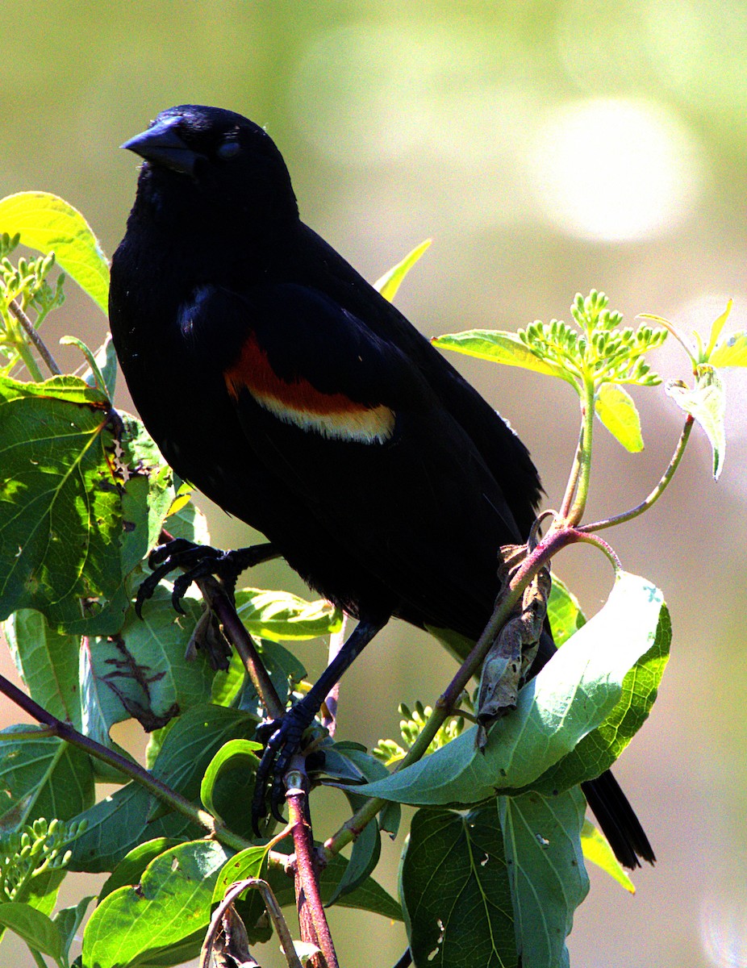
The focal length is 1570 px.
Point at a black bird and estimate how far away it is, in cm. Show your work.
Location: (313, 406)
Edge pixels: (132, 139), (632, 865)
Span in the image = √((632 - 132)² + (865 - 139)²) = 882 px
Actual span ≈ 22.9 cm
Depth = focal length · actual span / span in the image = 1570 · 22.9 / 882 = 40.8 cm
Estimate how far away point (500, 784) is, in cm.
29.3
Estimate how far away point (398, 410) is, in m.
0.411
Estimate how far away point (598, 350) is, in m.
0.310
